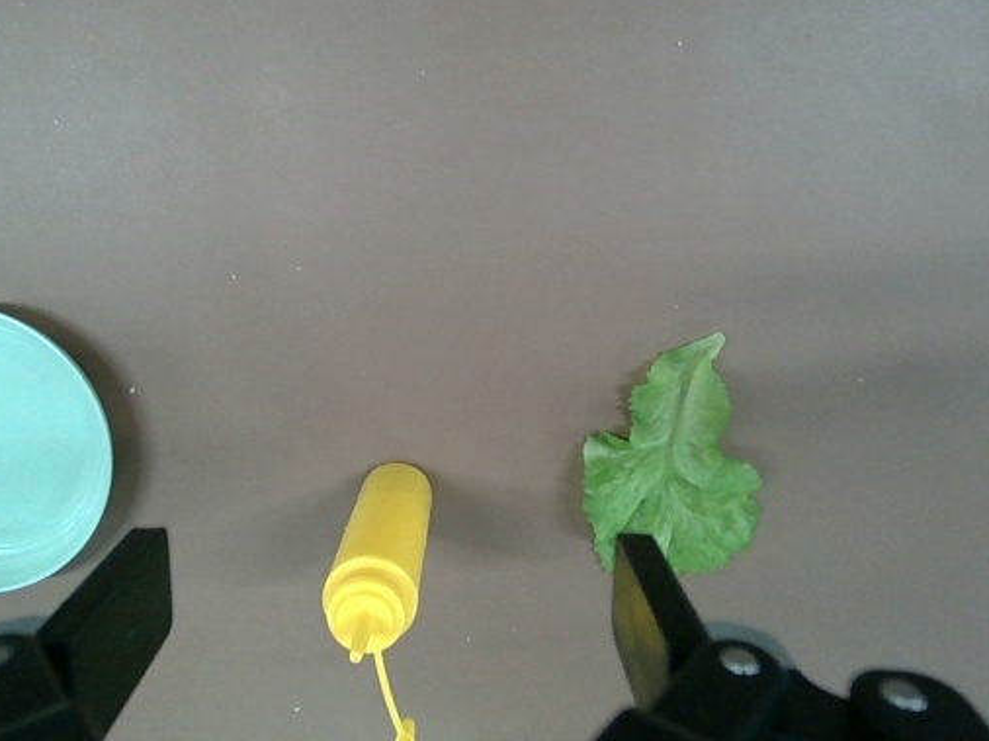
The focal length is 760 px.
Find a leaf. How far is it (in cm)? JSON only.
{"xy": [663, 481], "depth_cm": 48.8}
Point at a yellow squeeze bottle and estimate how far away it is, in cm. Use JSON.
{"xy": [376, 569], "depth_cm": 37.2}
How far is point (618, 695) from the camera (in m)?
0.52
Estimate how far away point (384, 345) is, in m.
0.49
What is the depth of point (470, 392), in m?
0.50
